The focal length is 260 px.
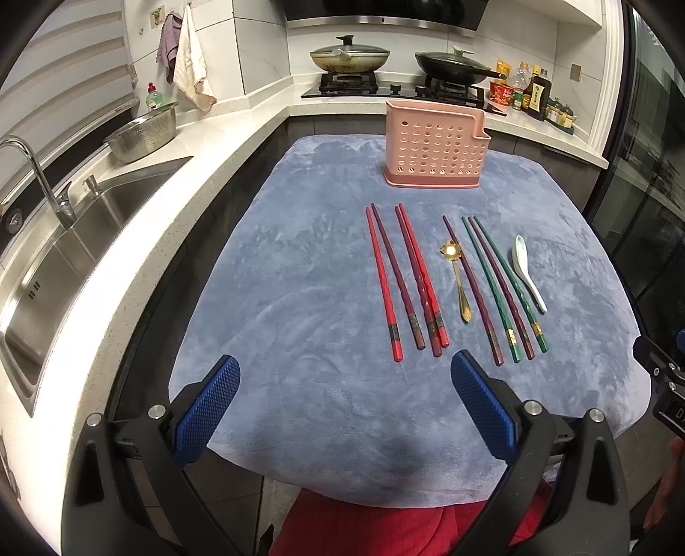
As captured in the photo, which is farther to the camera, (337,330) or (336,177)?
(336,177)

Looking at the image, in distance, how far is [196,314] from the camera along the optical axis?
0.951 ft

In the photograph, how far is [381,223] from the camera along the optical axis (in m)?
0.373

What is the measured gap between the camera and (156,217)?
1.027ft

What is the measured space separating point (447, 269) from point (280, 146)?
650 mm

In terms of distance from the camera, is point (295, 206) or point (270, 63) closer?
point (295, 206)

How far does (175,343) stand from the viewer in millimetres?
313

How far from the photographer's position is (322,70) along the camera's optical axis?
40.80 inches

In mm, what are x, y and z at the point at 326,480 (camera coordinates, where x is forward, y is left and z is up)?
(177, 14, -176)

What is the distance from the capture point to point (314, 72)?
41.09 inches

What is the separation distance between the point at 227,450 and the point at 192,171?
0.451 m

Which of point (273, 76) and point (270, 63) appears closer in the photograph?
point (270, 63)

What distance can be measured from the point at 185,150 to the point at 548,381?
798 mm

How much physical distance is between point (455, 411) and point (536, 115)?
1313mm

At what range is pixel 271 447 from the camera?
0.197 m

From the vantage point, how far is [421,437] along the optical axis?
197 mm

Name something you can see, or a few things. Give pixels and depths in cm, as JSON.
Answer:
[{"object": "pink perforated plastic utensil holder", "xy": [436, 147], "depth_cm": 37.7}, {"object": "blue-grey plush cloth", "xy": [299, 300], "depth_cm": 29.6}, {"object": "single maroon chopstick", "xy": [483, 314], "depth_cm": 26.8}]

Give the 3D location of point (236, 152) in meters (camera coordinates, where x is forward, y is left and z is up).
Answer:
(0.455, 0.215, 0.253)
